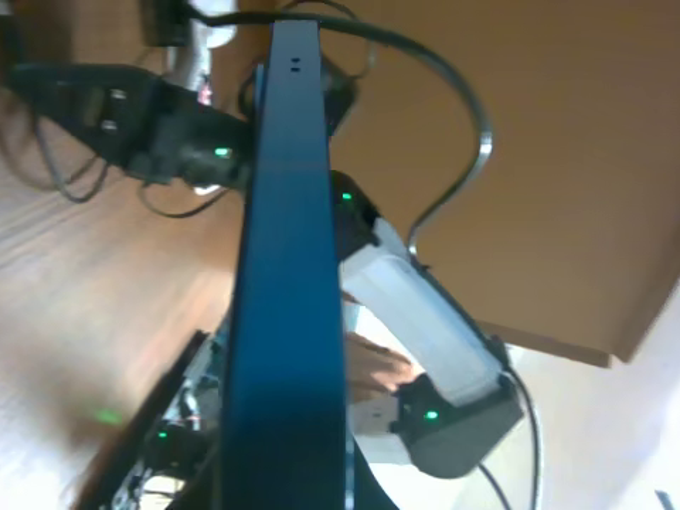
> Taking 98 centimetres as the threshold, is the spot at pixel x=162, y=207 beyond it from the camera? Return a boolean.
false
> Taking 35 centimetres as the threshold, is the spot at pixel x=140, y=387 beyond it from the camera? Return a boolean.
true
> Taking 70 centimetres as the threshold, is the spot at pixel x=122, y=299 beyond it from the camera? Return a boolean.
false
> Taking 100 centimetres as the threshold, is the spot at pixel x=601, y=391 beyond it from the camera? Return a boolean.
true
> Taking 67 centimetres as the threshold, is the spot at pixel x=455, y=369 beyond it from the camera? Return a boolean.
false
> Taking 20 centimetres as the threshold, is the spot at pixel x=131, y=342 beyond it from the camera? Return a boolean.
true
